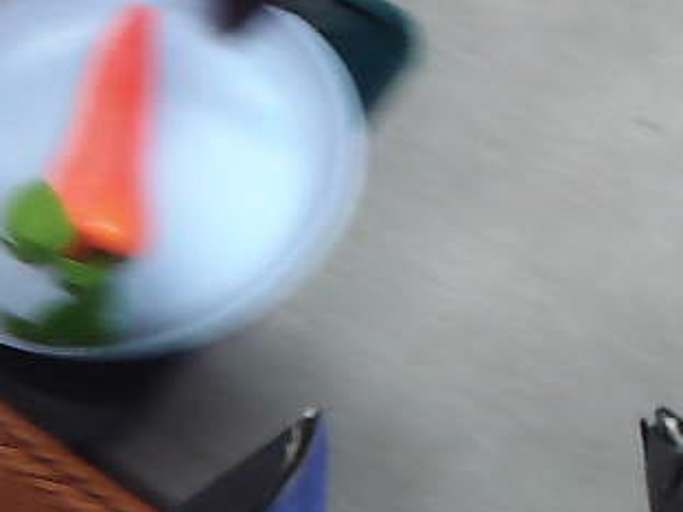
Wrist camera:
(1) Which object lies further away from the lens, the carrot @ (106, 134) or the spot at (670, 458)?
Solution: the carrot @ (106, 134)
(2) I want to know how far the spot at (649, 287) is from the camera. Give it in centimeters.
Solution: 44.1cm
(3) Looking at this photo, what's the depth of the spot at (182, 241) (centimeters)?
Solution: 46.1cm
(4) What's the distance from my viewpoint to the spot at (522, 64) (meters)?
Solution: 0.507m
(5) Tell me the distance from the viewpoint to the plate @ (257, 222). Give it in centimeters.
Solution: 46.3cm
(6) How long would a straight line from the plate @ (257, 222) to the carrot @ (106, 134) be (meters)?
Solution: 0.074m
